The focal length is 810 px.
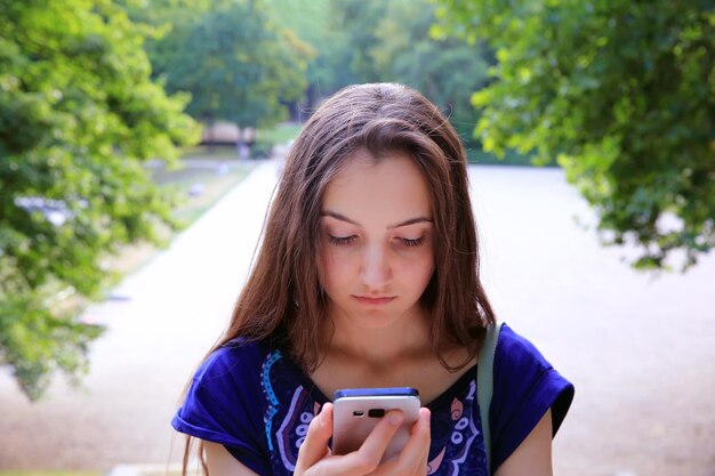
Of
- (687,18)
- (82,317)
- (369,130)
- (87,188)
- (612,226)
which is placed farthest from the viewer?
(82,317)

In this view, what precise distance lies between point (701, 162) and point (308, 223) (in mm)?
2716

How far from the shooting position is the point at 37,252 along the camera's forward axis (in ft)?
15.1

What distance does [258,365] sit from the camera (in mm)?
1015

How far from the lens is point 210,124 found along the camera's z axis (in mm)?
6996

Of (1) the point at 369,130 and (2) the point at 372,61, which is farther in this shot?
(2) the point at 372,61

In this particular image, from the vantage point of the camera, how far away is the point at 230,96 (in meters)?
6.76

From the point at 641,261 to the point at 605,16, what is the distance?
51.0 inches

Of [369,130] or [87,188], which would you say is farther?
[87,188]

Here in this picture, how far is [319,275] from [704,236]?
9.91 feet

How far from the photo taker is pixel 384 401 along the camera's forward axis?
0.84m

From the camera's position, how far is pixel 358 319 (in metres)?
0.99

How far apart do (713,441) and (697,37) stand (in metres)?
4.25

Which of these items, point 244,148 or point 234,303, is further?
point 244,148

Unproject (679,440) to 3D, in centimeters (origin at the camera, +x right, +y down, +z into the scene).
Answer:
(256, 161, 641)

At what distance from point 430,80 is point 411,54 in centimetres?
31

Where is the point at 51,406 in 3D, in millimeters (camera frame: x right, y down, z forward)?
(-2796, 1547, 7383)

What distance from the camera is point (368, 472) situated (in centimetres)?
83

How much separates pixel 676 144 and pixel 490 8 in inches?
38.9

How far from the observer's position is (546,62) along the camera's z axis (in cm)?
340

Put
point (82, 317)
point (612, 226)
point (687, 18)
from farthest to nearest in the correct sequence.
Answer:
point (82, 317)
point (612, 226)
point (687, 18)

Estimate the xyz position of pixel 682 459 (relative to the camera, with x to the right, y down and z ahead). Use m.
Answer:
(2.47, 1.69, 6.14)

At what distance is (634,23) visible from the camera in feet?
9.87
